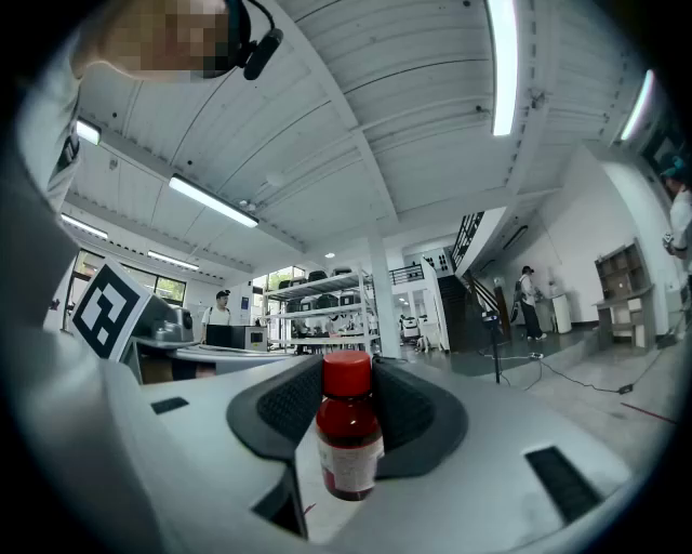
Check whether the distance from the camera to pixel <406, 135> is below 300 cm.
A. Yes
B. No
A

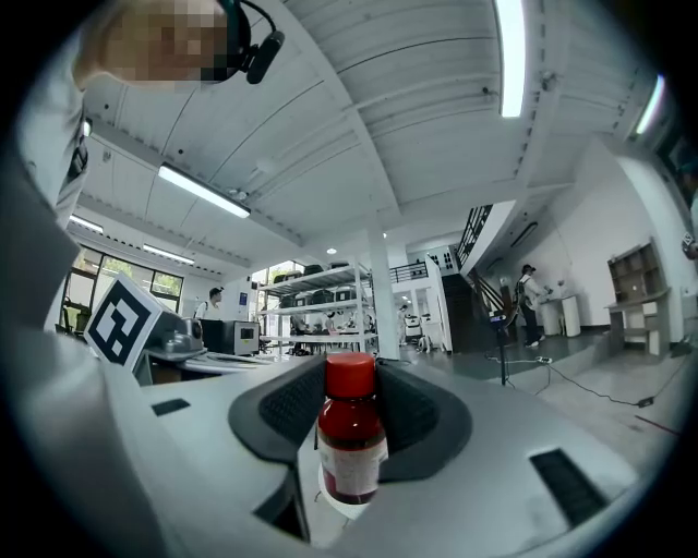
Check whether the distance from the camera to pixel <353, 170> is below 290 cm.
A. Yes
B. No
A

